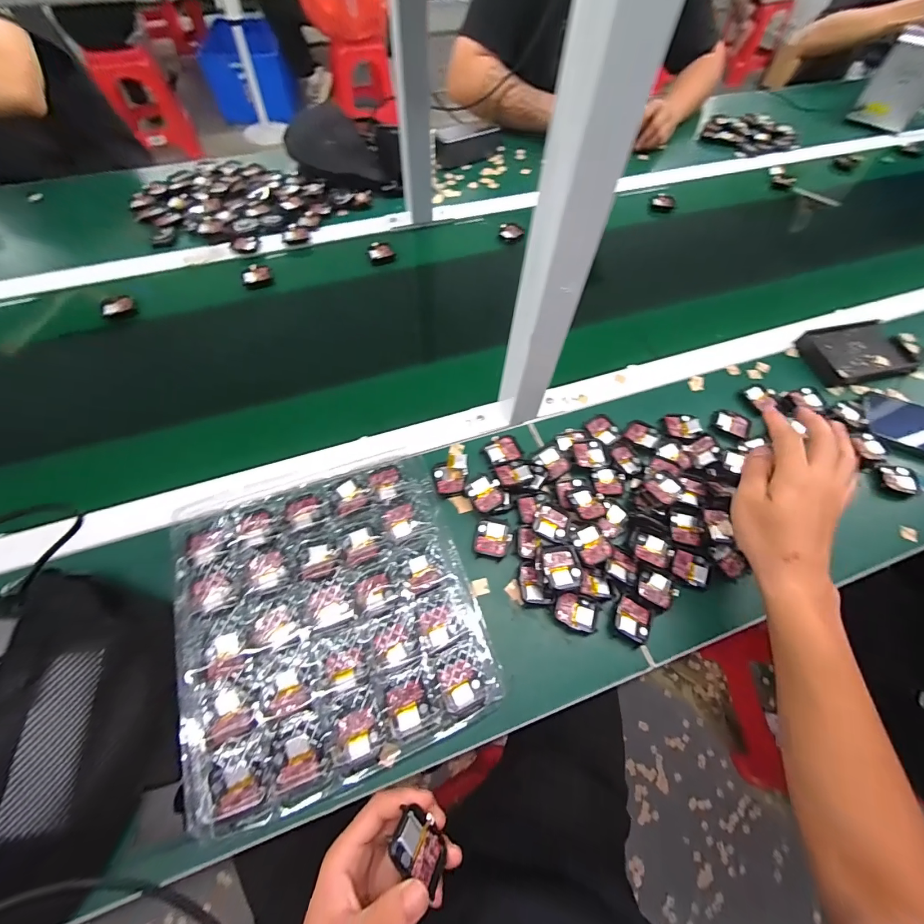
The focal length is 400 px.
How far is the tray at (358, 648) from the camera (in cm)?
38.7
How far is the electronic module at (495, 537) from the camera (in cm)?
43.4
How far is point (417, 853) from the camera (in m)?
0.274
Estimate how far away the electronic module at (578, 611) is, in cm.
40.2
